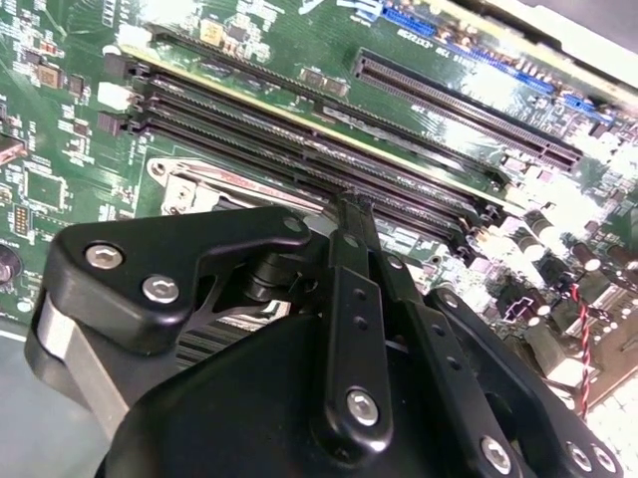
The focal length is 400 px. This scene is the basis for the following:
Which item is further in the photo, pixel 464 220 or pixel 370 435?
pixel 464 220

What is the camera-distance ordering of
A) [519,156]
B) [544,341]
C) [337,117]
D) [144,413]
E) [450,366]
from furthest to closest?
[544,341] > [519,156] > [337,117] > [450,366] > [144,413]

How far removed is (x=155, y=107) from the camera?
0.472 feet

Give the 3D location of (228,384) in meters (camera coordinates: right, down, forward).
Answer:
(-0.015, 0.025, 0.065)

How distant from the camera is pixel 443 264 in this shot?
0.18 meters

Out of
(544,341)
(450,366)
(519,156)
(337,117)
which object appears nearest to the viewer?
(450,366)

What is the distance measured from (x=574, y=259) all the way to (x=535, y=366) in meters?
0.05

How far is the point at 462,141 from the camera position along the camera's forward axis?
5.94 inches

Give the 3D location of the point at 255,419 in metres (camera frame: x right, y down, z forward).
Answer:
(-0.010, 0.029, 0.062)

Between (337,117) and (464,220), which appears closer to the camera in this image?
(337,117)

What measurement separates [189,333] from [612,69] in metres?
0.20

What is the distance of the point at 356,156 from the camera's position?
15.2 centimetres

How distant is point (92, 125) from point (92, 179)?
0.02 m

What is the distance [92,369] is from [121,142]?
11.2cm

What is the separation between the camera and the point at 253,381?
6.8 cm

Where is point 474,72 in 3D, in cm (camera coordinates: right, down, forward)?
(5.5, -5.8, 13.8)

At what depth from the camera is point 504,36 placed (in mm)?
70

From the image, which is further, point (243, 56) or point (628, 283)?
point (628, 283)

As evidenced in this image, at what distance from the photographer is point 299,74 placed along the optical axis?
14.1 cm

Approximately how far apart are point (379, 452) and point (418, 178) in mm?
113

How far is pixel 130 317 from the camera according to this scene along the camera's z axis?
0.07m

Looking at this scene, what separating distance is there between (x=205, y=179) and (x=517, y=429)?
0.440 feet

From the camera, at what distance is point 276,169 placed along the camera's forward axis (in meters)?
0.15
